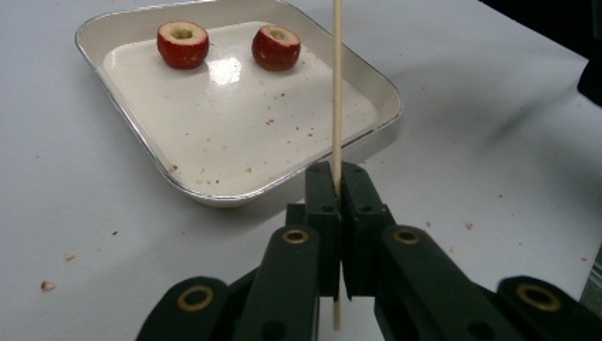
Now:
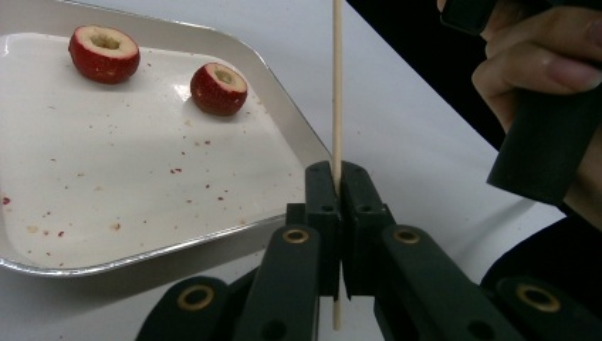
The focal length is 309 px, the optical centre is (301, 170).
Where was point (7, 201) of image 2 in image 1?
[176, 167]
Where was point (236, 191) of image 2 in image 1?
[319, 127]
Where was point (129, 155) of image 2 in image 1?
[233, 118]
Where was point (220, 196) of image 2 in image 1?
[310, 133]
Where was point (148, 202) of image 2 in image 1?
[261, 149]
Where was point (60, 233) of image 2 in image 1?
[216, 181]
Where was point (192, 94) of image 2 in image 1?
[256, 58]
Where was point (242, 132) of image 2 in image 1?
[305, 80]
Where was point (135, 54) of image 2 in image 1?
[206, 37]
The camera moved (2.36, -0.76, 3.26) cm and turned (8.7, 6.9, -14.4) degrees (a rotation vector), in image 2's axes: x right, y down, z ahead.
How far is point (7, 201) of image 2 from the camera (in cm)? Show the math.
In image 1: (176, 167)
Lens distortion: small
Without the rotation = (176, 167) rotated by (-8.7, -6.9, 14.4) degrees = (129, 177)
Disparity in x = 129 - 7 = 122 px
Pixels from centre = 129 - 301 = -172 px
Depth = (focal length * move right - pixels from centre * move ahead) / disparity = (309 * 2.36 - (-172) * 3.26) / 122 = (729.24 - (-560.72)) / 122 = 1289.96 / 122 = 10.6 cm
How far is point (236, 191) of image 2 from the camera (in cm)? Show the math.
In image 1: (319, 127)
Lens distortion: small
Without the rotation = (319, 127) rotated by (-8.7, -6.9, 14.4) degrees = (286, 175)
Disparity in x = 286 - 236 = 50 px
Pixels from centre = 286 - 301 = -15 px
Depth = (focal length * move right - pixels from centre * move ahead) / disparity = (309 * 2.36 - (-15) * 3.26) / 50 = (729.24 - (-48.9)) / 50 = 778.14 / 50 = 15.6 cm
